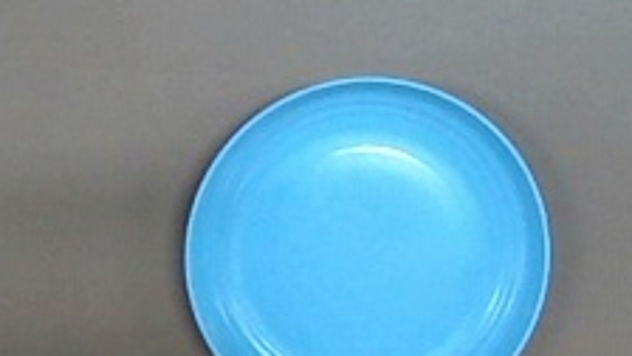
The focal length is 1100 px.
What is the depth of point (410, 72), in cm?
59.8
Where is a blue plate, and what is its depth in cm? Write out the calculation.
Location: (368, 255)
Edges: (187, 255), (548, 255)
Size in pixels = 548 - 187 = 361 px
Real size ≈ 19.7 cm
Depth = focal length × real size / size in pixels = 1100 × 19.7 / 361 = 60.0 cm
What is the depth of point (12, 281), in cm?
61.4
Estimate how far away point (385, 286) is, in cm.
61.4
